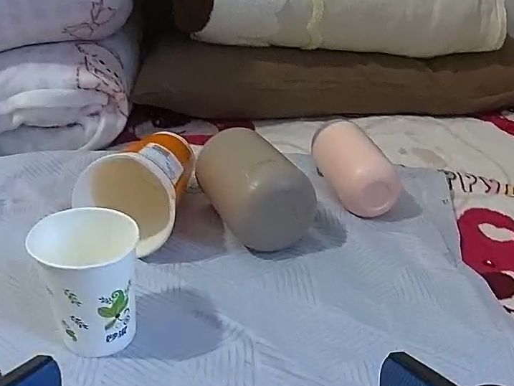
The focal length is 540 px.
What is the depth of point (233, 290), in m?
0.40
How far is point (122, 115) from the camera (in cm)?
62.6
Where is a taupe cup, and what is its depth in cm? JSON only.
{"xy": [259, 194], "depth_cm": 40.6}
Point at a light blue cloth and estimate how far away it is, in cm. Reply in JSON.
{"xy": [252, 338], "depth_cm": 35.5}
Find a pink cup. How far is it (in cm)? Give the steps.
Pixel: (356, 169)
Endpoints: (331, 187), (382, 151)
Span in pixels = sqrt((382 - 331)**2 + (187 - 151)**2) = 62 px
True span ~ 5.8 cm
Depth = focal length * true span / span in pixels = 540 * 5.8 / 62 = 50.5 cm
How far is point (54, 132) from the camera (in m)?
0.60
